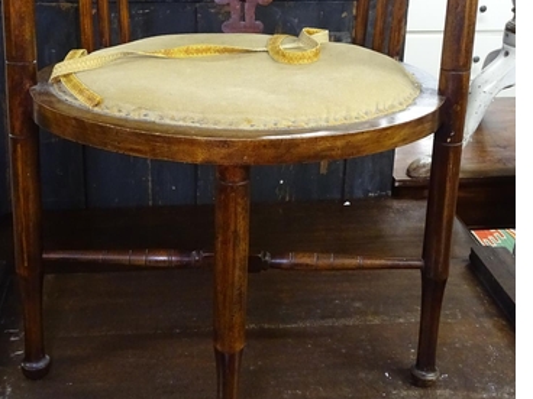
the upholstered seat cushion depth estimate: 4.7ft
the point at (222, 138) distance to camera: 4.4ft
estimated depth of the front chair leg at pixel (229, 308): 4.6ft
the carved corner post at pixel (455, 67) distance from lens: 5.0ft
the circular seat frame camera depth: 4.4ft
the point at (449, 73) range from camera: 5.0ft
camera depth of the point at (7, 333): 5.8ft
the point at (116, 320) distance from viewpoint: 6.0ft
